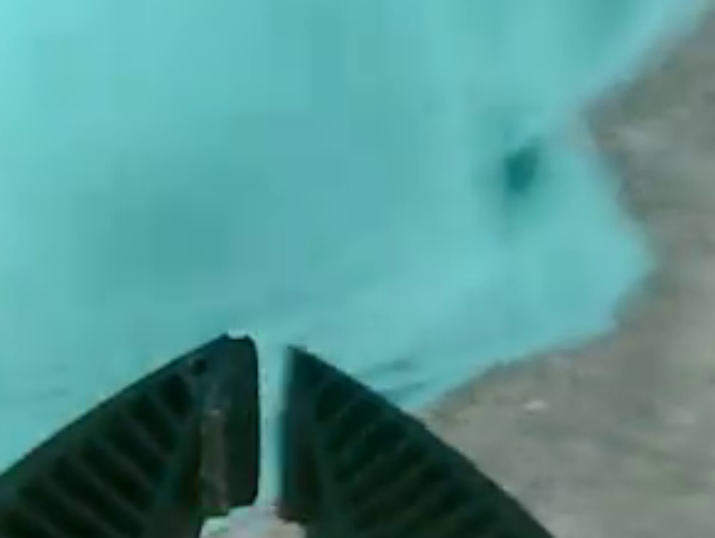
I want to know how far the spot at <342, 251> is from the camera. The depth is 153mm.
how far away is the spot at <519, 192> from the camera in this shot It's roughly 155mm from the lens.
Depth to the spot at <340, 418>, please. Roughly 121mm from the viewpoint.
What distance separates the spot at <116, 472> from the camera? Roughly 108mm.
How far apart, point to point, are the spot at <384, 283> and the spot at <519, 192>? It comes to 23mm.
